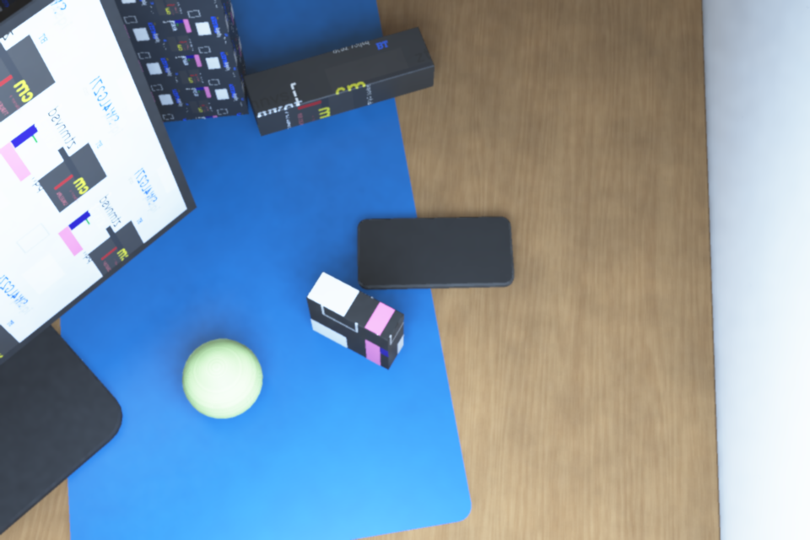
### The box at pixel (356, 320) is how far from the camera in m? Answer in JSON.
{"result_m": 0.86}

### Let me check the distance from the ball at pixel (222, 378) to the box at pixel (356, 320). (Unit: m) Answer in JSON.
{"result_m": 0.12}

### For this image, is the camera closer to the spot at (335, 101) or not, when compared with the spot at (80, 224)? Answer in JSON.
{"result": false}

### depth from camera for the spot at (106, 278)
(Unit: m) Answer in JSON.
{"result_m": 0.87}

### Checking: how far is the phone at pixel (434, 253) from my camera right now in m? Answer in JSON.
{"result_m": 0.96}

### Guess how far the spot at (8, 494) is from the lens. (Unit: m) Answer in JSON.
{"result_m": 0.87}

